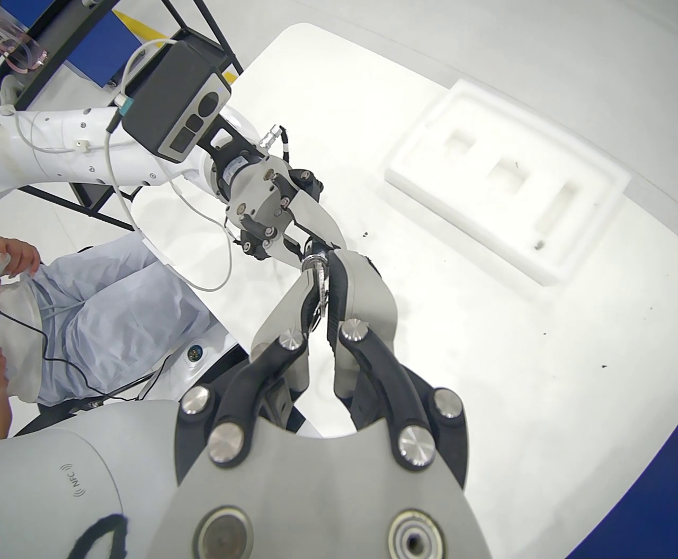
depth difference (point 354,84 farther than point 254,360):
16 inches
point 491,250 depth (from camera):
15 inches
3D distance between point 254,360 and point 146,511:
15 inches
front-most of point 504,148, point 146,511:
point 146,511
point 491,250–point 355,127 distance:
13 inches
camera range to point 81,357:
22 inches
estimated 3D distance, point 354,84 to point 81,357:
34 inches
point 355,127 distance from viewpoint:
19 inches
